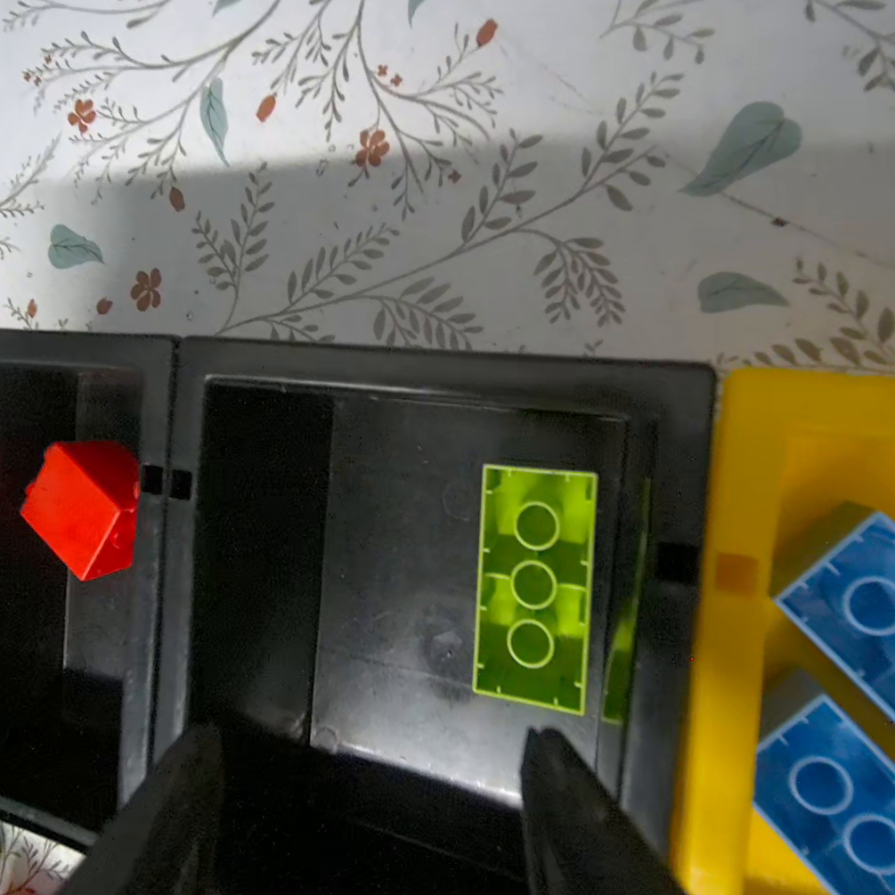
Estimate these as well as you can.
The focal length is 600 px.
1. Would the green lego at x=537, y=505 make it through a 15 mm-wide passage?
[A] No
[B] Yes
A
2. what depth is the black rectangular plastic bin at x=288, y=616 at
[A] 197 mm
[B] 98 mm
A
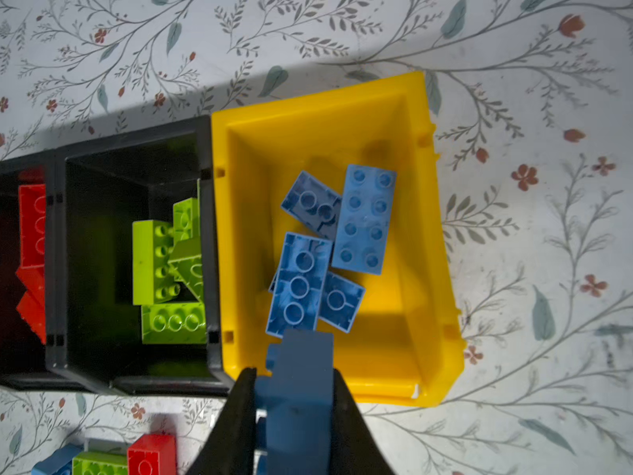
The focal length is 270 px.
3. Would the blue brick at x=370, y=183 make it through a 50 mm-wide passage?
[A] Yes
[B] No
A
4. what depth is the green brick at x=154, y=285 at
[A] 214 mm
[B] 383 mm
A
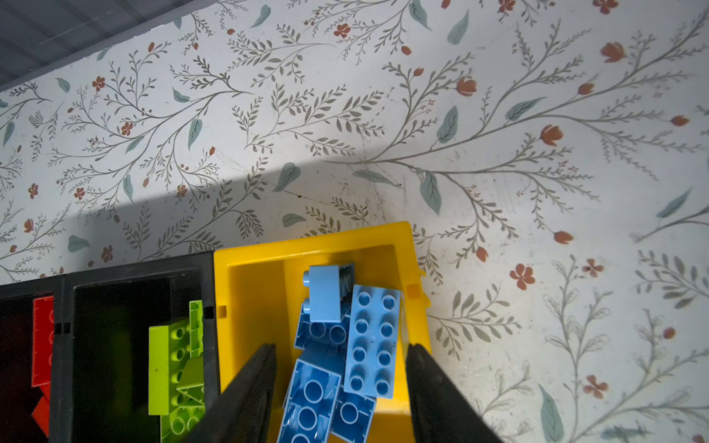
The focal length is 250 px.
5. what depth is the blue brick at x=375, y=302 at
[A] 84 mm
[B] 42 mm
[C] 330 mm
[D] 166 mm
D
